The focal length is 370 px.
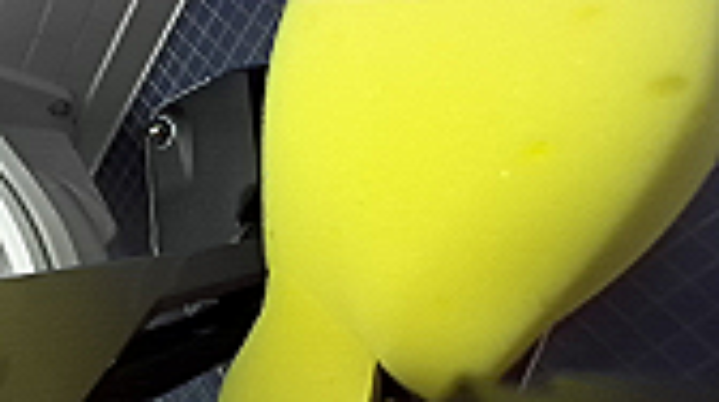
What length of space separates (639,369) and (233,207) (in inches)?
26.02

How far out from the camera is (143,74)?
1026 mm

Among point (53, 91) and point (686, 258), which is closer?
point (686, 258)

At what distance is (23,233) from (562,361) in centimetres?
87.9

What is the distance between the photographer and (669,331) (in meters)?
0.544

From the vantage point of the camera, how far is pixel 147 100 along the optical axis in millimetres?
1041

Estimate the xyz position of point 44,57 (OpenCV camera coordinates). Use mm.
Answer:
(-685, -330, 834)

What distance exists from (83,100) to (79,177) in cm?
23.6

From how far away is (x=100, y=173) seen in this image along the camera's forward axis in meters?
1.129

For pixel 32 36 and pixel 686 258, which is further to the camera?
pixel 32 36

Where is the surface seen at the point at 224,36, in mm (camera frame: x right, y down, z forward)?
(-308, -416, 920)

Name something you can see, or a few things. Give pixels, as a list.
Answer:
- yellow sponge (481, 186)

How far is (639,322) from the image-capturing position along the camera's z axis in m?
0.554

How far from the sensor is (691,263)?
529 mm

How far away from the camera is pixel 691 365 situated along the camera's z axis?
0.544 metres

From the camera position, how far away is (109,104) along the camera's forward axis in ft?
3.326

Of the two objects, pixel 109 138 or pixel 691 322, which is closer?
pixel 691 322

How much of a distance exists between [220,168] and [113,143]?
75.9cm
